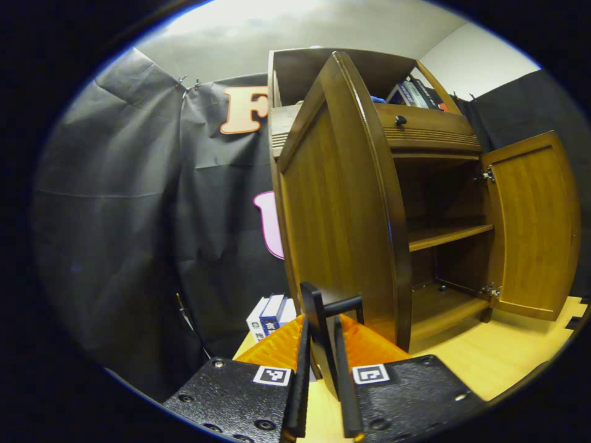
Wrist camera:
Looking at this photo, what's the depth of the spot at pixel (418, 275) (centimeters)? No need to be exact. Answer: 68
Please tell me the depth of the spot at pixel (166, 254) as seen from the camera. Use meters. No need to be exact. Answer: 0.51
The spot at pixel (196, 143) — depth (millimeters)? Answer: 661
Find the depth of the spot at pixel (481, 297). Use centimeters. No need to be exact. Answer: 37
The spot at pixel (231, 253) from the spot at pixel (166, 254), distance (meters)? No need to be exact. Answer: 0.24
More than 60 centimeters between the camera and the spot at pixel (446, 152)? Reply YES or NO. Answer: NO
